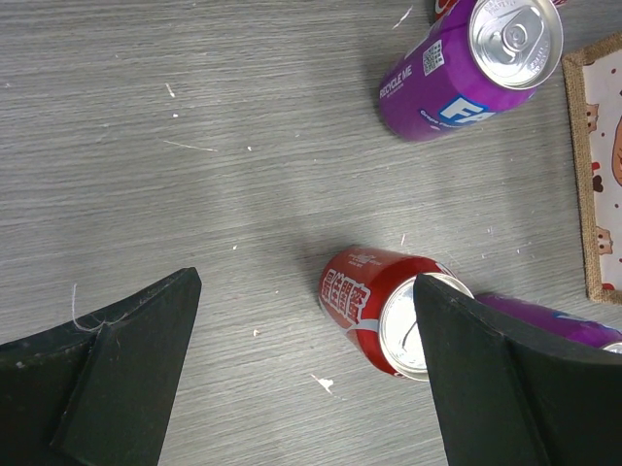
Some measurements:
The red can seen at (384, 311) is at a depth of 0.178 m.
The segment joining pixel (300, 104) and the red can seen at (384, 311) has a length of 0.174 m.
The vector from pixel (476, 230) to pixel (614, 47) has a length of 0.174 m.
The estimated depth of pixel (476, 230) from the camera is 0.314 m.
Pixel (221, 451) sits 0.282 m from the camera.
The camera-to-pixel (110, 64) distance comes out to 0.256 m.
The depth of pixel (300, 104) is 0.281 m.
